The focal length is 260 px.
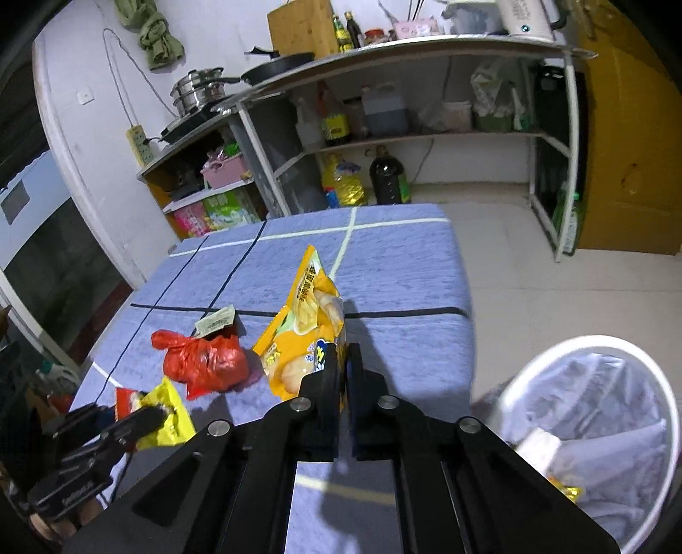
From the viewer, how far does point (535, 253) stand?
2.488 ft

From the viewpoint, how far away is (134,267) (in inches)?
39.80

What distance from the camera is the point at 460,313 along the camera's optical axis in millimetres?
213

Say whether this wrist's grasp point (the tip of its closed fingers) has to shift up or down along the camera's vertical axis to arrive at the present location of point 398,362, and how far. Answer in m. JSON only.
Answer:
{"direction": "down", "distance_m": 0.024}

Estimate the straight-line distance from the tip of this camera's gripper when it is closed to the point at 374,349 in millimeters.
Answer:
91

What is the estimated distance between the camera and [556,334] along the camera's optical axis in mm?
537

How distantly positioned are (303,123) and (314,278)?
98.0 cm

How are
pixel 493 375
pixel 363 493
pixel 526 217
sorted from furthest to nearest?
pixel 526 217
pixel 493 375
pixel 363 493

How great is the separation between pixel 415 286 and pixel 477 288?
615mm

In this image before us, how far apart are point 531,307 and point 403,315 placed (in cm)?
65.2

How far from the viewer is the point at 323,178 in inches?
44.86

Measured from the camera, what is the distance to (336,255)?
325mm

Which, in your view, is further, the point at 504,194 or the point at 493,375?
the point at 504,194

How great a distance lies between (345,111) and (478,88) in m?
0.528

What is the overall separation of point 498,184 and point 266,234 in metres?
1.105

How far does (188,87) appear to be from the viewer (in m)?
0.723

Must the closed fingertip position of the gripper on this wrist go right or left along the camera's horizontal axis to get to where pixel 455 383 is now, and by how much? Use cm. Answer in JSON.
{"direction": "right", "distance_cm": 8.3}

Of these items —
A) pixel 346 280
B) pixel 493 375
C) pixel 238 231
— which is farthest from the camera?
pixel 493 375

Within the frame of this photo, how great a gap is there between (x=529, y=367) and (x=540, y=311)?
61.6 centimetres

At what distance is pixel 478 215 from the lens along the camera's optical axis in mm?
1004

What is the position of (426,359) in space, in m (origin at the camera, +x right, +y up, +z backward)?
(0.068, -0.057, -0.192)

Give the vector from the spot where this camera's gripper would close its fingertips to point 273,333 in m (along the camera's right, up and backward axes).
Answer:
(-0.053, -0.001, -0.071)

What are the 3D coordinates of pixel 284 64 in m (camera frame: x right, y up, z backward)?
(-0.182, 0.736, -0.625)

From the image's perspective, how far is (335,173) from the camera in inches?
42.08

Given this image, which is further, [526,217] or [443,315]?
[526,217]

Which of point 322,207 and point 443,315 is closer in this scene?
point 443,315

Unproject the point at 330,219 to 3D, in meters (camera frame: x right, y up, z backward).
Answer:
(-0.015, 0.103, -0.394)
